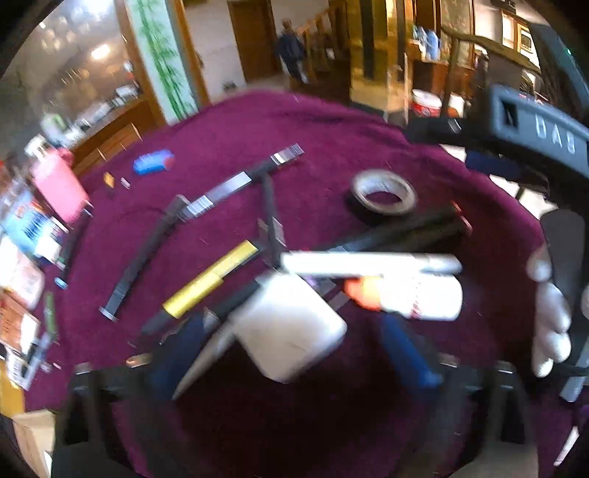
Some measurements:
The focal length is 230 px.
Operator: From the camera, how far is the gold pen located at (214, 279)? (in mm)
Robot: 163 millimetres or so.
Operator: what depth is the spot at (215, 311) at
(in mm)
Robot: The depth is 144 millimetres.
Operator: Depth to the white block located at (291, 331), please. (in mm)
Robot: Somewhere near 118 millimetres.
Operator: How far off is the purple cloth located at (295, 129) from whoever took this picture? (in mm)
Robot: Around 316 millimetres.
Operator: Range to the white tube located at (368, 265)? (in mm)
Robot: Looks like 137 millimetres.
